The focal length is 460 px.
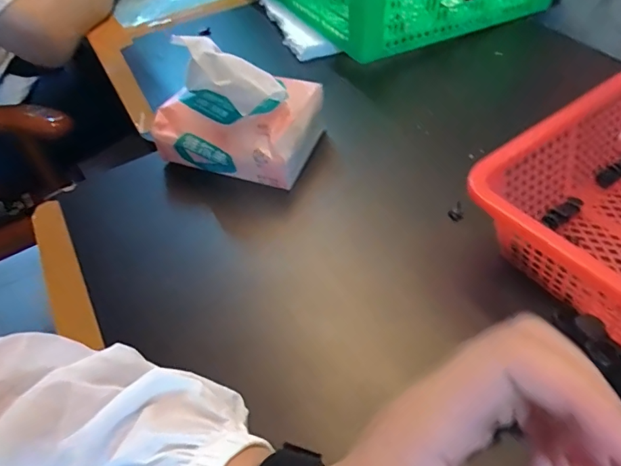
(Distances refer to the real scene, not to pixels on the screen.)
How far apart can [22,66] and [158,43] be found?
267mm

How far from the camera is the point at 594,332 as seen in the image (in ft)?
0.92

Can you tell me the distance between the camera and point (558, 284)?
29.8cm

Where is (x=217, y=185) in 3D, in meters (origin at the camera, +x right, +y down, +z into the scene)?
(-0.090, -0.046, 0.443)

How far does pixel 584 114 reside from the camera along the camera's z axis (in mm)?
336

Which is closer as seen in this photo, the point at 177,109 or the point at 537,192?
the point at 537,192

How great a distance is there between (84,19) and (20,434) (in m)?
0.73

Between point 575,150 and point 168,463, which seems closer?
point 168,463

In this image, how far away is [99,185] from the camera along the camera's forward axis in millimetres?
441

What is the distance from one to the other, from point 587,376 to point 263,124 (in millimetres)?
313

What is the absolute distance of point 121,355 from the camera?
0.841 feet

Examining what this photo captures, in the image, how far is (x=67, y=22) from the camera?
71.6 centimetres

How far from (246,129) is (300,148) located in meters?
0.05

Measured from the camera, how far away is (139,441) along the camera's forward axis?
20.8cm

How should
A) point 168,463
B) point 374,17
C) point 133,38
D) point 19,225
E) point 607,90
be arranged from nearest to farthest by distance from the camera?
point 168,463, point 607,90, point 374,17, point 133,38, point 19,225

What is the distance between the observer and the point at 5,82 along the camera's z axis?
2.458ft

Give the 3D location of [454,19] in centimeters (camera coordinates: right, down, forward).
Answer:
(16.8, -25.0, 53.9)

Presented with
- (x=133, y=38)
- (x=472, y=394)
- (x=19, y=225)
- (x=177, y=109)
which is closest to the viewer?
(x=472, y=394)

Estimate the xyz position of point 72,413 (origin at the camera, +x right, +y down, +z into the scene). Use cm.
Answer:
(-11.5, 8.7, 22.1)

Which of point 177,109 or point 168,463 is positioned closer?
point 168,463

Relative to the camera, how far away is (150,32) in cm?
65.3

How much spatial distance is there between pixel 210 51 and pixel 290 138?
9.4 cm

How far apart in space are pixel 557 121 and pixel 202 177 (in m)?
0.30
